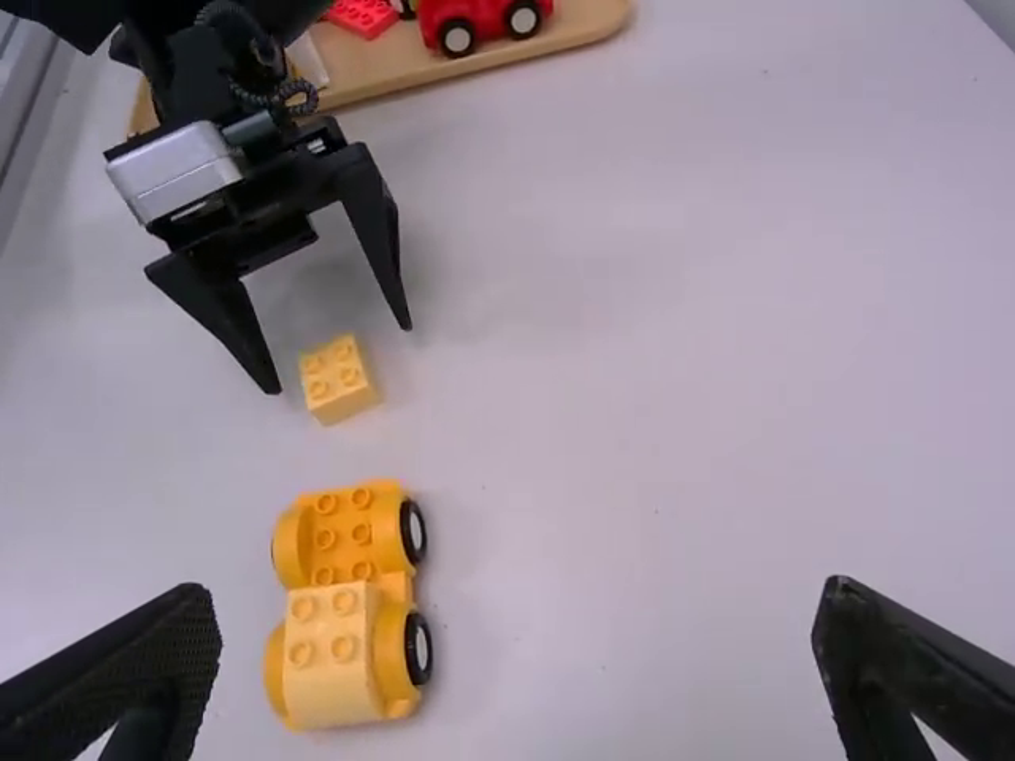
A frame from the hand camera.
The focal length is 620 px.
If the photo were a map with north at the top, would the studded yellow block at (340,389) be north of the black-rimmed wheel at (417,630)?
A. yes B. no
A
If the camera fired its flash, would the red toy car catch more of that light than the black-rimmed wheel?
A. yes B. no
B
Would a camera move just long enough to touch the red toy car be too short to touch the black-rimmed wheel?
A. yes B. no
B
